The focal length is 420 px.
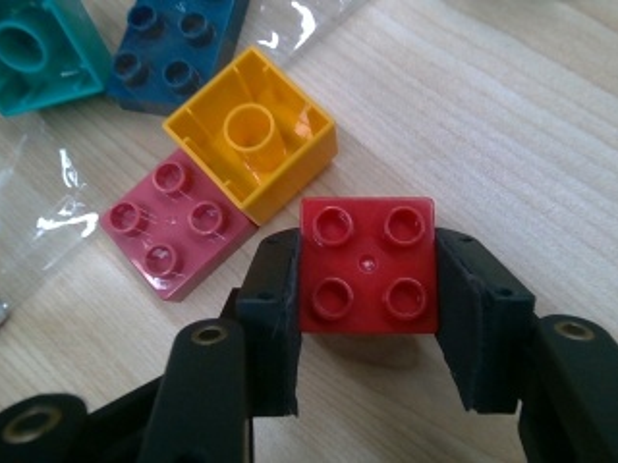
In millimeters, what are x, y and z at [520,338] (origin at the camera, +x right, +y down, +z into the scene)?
(35, 18, 68)

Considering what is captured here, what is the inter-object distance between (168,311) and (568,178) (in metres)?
0.120

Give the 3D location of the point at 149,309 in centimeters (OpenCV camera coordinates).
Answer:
(-4.6, 2.2, 12.2)

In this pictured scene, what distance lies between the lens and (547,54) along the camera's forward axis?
0.124 meters

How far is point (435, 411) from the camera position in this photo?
10.8 cm

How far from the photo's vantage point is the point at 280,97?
111mm

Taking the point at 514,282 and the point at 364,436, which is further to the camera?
the point at 364,436

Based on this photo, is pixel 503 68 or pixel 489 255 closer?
pixel 489 255

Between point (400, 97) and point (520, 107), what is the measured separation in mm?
36

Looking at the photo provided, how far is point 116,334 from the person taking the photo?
12.2 centimetres

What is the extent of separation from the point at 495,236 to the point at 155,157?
104 millimetres

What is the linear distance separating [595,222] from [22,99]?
16.9 cm

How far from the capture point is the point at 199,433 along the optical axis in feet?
0.166

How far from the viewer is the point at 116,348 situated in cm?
12.1

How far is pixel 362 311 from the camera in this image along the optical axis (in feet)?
0.273

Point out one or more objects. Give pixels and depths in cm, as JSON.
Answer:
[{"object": "blue brick", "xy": [178, 43], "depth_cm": 12.7}, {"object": "pink brick", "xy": [172, 232], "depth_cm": 11.7}, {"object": "teal brick", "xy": [20, 47], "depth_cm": 11.9}, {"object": "red brick", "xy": [365, 263], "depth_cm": 8.5}, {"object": "yellow brick", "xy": [253, 130], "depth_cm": 11.1}]

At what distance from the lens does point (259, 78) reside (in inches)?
4.39

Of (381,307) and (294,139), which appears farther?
(294,139)
